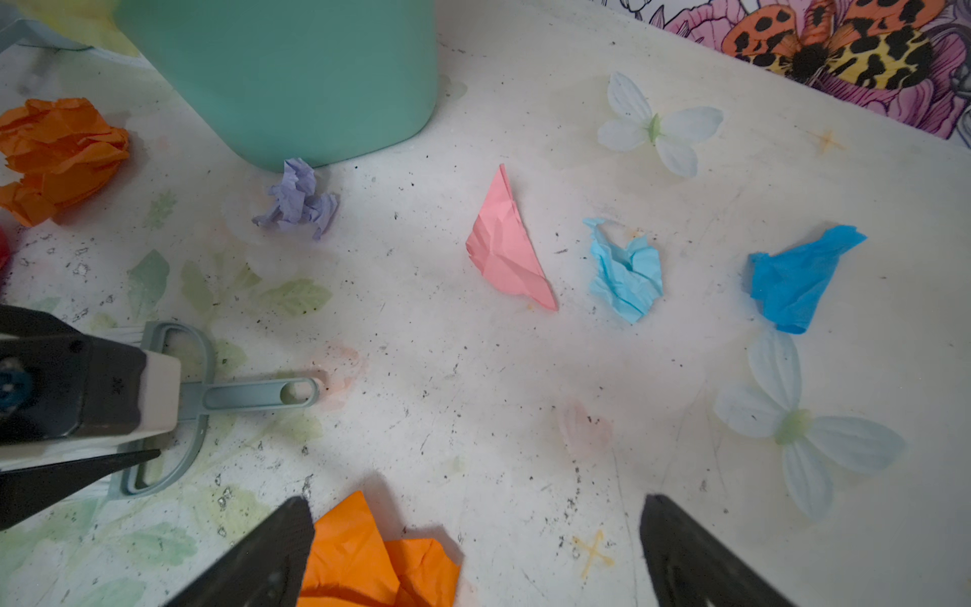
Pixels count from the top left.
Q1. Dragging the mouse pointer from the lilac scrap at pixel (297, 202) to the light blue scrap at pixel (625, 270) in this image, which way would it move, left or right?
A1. Right

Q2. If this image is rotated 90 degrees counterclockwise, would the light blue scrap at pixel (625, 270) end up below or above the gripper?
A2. Above

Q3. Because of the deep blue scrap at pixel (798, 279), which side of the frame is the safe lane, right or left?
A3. Left

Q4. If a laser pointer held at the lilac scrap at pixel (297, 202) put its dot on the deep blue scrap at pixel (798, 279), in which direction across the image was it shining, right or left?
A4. Right

